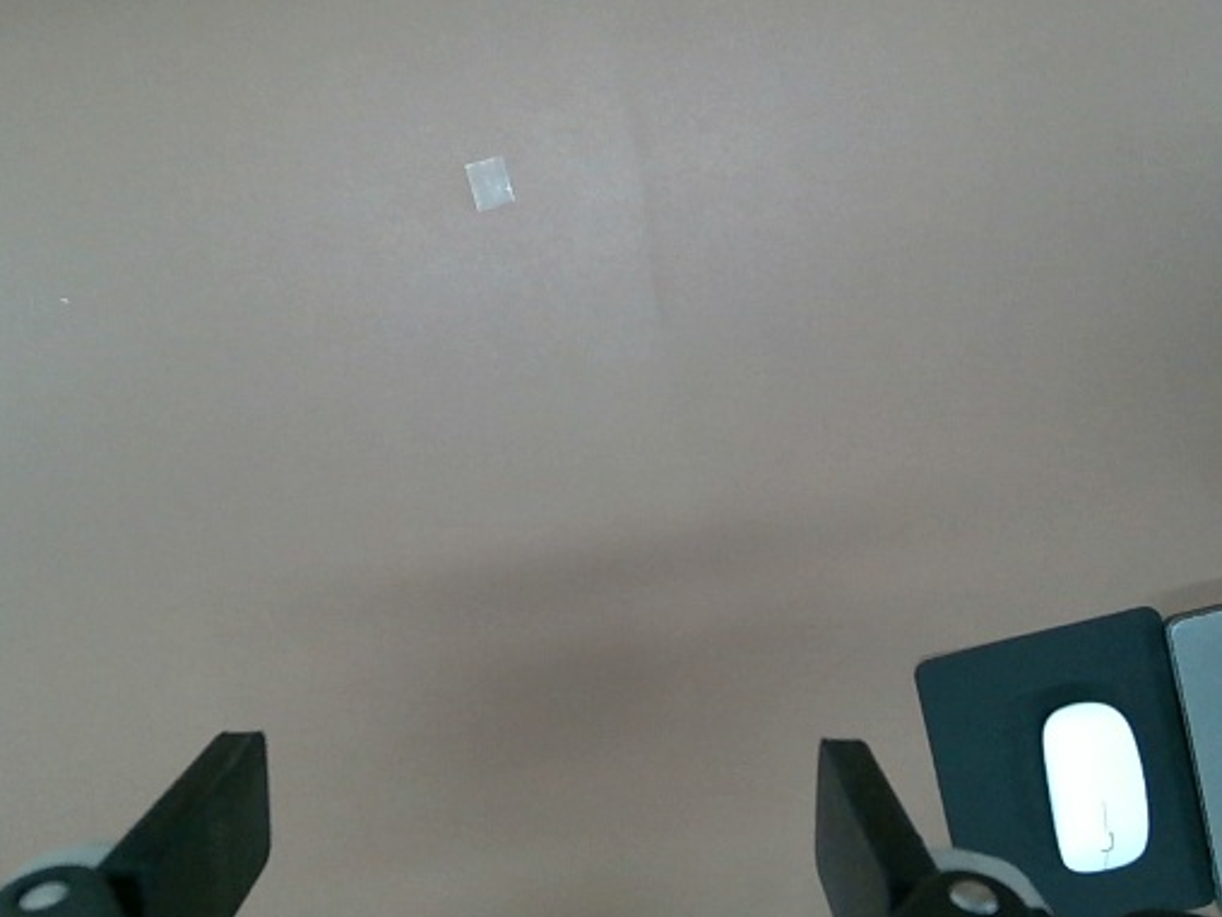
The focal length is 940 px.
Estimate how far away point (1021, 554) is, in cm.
59.8
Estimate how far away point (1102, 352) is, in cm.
58.8
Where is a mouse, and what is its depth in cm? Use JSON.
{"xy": [1093, 785], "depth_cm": 59.8}
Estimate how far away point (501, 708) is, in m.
0.608
